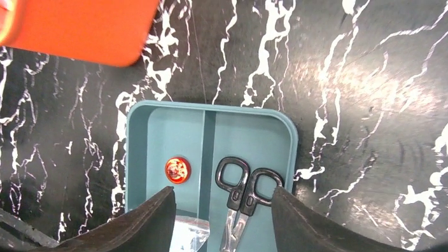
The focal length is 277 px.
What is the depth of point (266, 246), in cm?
25.4
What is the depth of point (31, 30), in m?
0.167
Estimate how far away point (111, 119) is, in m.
0.297
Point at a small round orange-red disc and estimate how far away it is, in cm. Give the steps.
Pixel: (177, 169)
Endpoints: (177, 156), (177, 183)
Size in pixels = 183 - 156 = 27 px
True size: about 2.7 cm
Depth = focal length * true size / size in pixels = 277 * 2.7 / 27 = 27.7 cm
